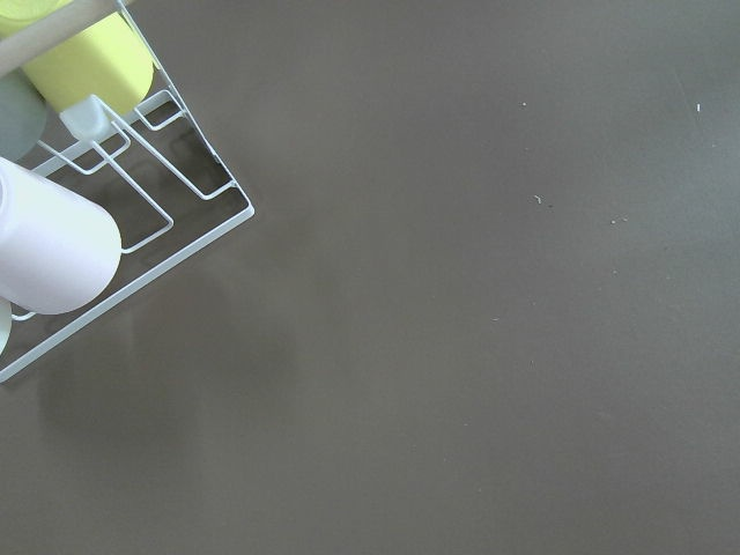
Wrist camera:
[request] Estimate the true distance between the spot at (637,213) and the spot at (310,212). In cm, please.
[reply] approximately 26.0 cm
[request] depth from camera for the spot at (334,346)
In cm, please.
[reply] approximately 39.8 cm
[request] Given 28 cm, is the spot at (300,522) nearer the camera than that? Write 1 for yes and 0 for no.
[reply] 0
